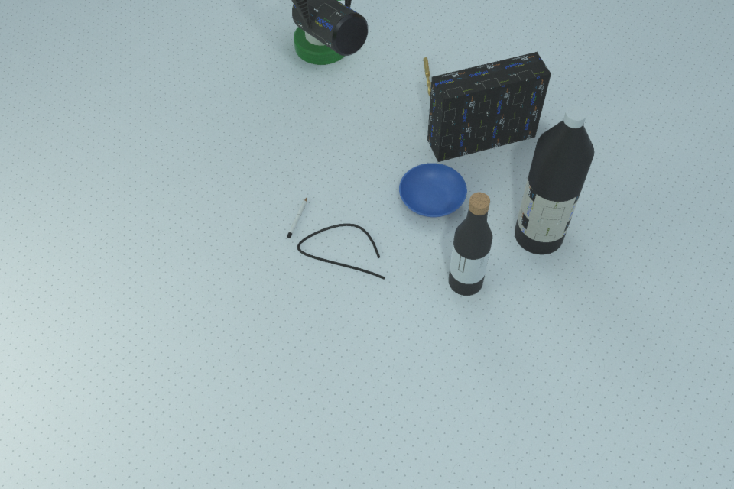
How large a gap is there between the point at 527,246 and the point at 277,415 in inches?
20.41

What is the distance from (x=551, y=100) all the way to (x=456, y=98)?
31.4cm

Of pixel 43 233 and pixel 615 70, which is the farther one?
pixel 615 70

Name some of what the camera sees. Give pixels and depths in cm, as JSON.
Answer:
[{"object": "pen", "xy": [297, 218], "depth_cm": 134.9}, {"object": "can", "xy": [334, 25], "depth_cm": 108.3}]

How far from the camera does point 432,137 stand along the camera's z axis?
141.7 cm

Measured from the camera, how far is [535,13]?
166.2cm

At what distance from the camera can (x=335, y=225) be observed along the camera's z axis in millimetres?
1344

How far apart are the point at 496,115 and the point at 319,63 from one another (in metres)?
0.427

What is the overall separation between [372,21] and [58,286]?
2.877 ft

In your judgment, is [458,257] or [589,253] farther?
[589,253]

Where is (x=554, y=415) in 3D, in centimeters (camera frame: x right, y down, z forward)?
(29.0, 26.4, 114.1)

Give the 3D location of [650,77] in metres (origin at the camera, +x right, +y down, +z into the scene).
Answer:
(0.592, -0.349, 1.542)

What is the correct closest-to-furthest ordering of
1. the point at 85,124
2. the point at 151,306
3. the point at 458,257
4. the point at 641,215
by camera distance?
the point at 458,257
the point at 151,306
the point at 641,215
the point at 85,124

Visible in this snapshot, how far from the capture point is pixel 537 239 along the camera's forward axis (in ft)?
4.162

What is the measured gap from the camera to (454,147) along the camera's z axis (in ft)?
4.602

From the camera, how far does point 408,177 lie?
1.382 meters

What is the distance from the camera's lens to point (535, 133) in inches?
56.92

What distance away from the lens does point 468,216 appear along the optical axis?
3.647 ft
